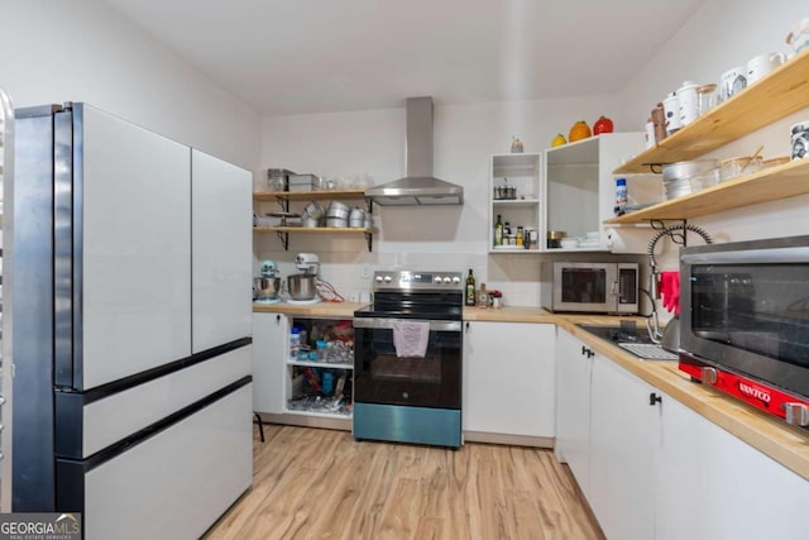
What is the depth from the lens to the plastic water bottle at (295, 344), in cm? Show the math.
Edge pixels: (295, 326), (295, 358)
Real size across the view: about 23.9 cm
Size in the image = 358 - 326 = 32 px
Focal length: about 350 px
Distance from the camera = focal length * real size / size in the image = 350 * 23.9 / 32 = 261.4 cm
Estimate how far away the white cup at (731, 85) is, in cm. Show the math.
Edge pixels: (744, 66), (722, 101)
Real size across the view: about 13.3 cm
Size in the image = sqrt((744 - 722)^2 + (101 - 66)^2) = 41 px
Distance from the camera = focal length * real size / size in the image = 350 * 13.3 / 41 = 113.5 cm
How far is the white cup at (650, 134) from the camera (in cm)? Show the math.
Edge pixels: (649, 118), (651, 146)
Real size across the view: about 12.9 cm
Size in the image = sqrt((651 - 649)^2 + (146 - 118)^2) = 28 px
Distance from the camera = focal length * real size / size in the image = 350 * 12.9 / 28 = 161.2 cm
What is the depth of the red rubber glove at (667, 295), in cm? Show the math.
Edge pixels: (669, 270), (669, 312)
Real size across the view: about 17.7 cm
Size in the image = 312 - 270 = 42 px
Distance from the camera = focal length * real size / size in the image = 350 * 17.7 / 42 = 147.5 cm
